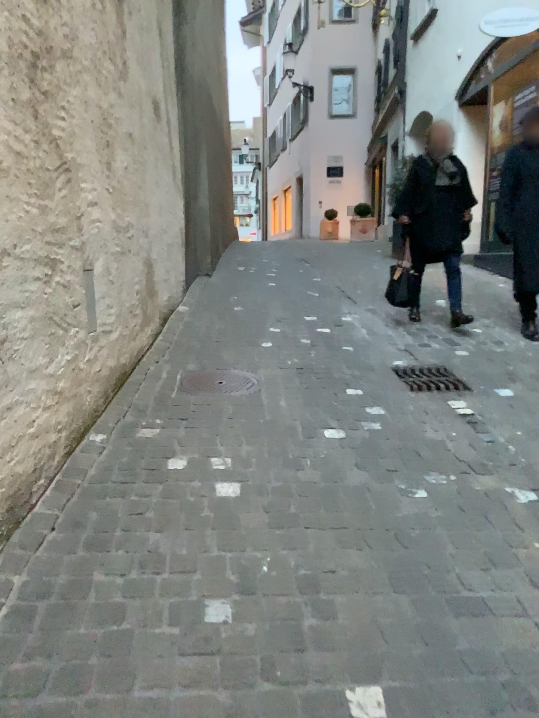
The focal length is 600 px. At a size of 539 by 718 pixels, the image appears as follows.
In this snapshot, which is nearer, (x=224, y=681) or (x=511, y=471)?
(x=224, y=681)

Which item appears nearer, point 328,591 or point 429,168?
point 328,591

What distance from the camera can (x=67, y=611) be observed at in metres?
1.60

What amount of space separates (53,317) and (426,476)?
161 cm

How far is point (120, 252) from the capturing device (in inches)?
133

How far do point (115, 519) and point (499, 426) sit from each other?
76.1 inches

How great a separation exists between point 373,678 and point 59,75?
7.89 feet

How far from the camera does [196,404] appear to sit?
10.3ft

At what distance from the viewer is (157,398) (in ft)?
10.5

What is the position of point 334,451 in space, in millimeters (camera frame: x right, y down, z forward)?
(292, 447, 2645)

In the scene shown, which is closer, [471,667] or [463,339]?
[471,667]

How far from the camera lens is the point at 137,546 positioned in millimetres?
1903

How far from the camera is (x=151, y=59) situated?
470 cm

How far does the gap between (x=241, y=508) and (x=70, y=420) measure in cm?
82

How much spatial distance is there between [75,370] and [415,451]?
60.3 inches

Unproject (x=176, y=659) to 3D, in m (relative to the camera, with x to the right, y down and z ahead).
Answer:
(-0.22, 0.76, 1.46)

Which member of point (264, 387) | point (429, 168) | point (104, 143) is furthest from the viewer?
point (429, 168)

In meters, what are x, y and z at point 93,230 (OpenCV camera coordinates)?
(-0.83, -0.57, 2.82)

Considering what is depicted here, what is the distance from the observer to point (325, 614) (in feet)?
5.36

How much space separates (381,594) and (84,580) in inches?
34.0

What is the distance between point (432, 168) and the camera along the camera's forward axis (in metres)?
4.82

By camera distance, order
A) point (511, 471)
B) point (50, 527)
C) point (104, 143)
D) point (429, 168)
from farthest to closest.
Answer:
point (429, 168) > point (104, 143) > point (511, 471) > point (50, 527)

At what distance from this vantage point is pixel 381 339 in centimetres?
456
